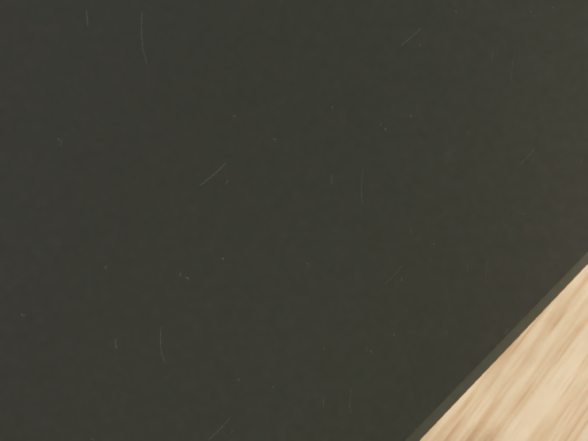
- What's the distance from my viewpoint to pixel [518, 323]? (in cm) No need to be exact. Tell me briefly.
- Pixel [518, 323] lies at roughly 62 cm from the camera.
- Would you say pixel [542, 321] is behind pixel [42, 359], depth-wise, from the camera's view? Reply YES or NO.
- YES
- How far into the scene is pixel [390, 191], counting from the camera? (in cm) No need to be exact. Tell me briefly.
- The range from the camera to pixel [390, 191] is 46 cm.
- What's the range from the camera to pixel [319, 243]? (in cm) No need to be exact. Tell me briefly.
- The estimated depth of pixel [319, 243] from the camera is 43 cm.
- How far back is pixel [528, 419] relative to pixel [469, 343], as seen by the camera? (in cm) No need to be exact. Tell me briefly.
- From the camera, pixel [528, 419] is more distant than pixel [469, 343] by 14 cm.
